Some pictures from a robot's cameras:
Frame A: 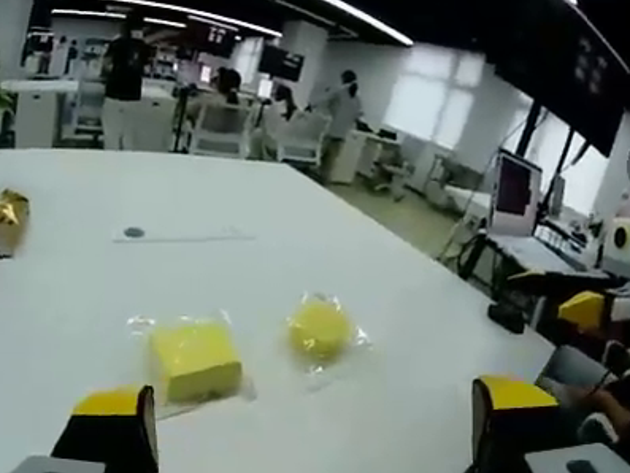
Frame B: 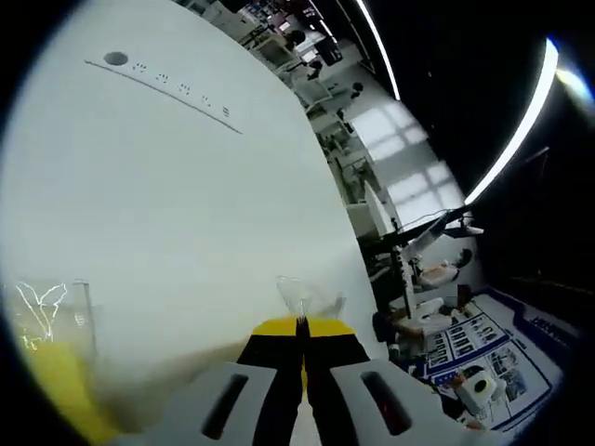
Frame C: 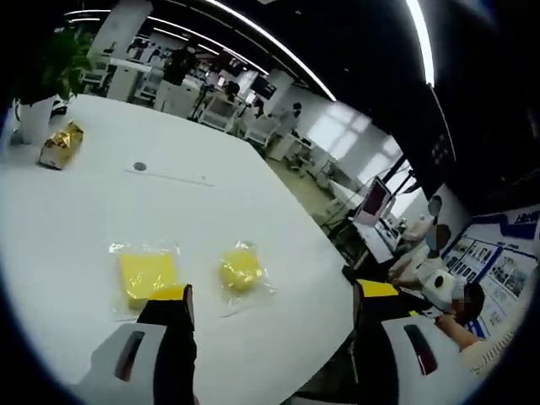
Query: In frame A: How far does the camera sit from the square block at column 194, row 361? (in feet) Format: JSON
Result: {"estimate_ft": 1.0}
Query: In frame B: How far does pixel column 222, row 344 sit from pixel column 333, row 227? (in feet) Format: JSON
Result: {"estimate_ft": 1.3}
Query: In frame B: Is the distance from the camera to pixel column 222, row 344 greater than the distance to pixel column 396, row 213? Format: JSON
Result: {"estimate": false}
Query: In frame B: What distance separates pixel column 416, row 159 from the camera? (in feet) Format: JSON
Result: {"estimate_ft": 13.4}
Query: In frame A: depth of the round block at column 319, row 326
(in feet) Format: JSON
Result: {"estimate_ft": 1.4}
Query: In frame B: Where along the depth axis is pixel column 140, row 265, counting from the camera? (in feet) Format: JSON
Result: {"estimate_ft": 0.3}
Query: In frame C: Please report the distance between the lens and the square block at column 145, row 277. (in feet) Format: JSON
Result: {"estimate_ft": 0.6}
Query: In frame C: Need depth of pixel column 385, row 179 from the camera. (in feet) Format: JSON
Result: {"estimate_ft": 2.7}
